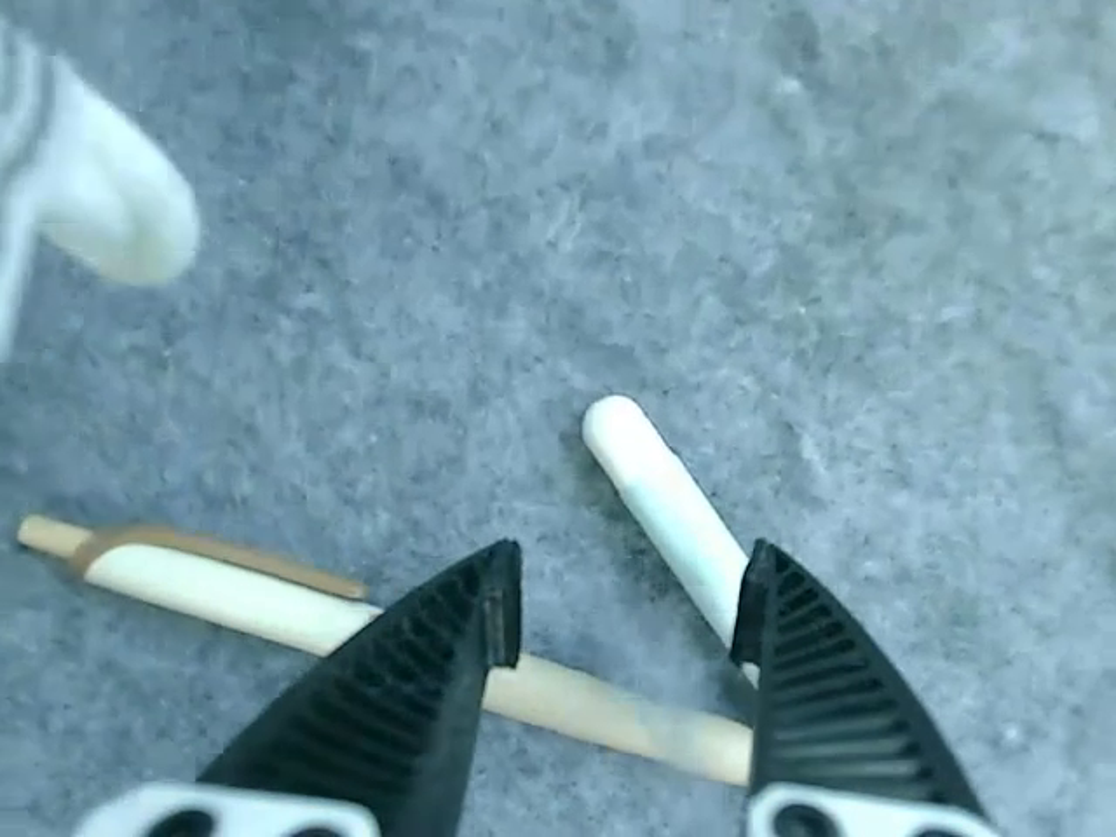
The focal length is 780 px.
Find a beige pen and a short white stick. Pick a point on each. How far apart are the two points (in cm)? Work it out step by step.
Beige pen: pixel (264, 598), depth ≈ 13.3 cm
Short white stick: pixel (672, 510), depth ≈ 13.3 cm
Difference in the image plane ≈ 7.0 cm
Depth difference = 13.3 - 13.3 = 0.0 cm
Distance = √(difference in the image plane² + depth difference²) = √(7.0² + 0.0²) = 7.0 cm
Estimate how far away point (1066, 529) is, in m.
0.143
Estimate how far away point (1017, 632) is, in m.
0.145
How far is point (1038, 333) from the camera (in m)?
0.140
